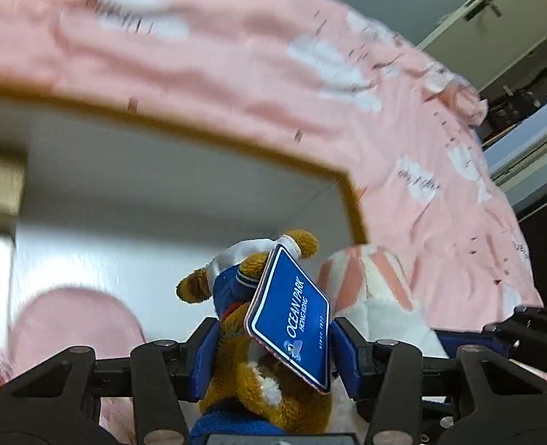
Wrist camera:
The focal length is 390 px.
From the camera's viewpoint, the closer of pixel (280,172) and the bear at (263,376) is the bear at (263,376).
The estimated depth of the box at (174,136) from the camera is 9.2 in.
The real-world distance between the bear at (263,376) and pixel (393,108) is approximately 31.4 in.
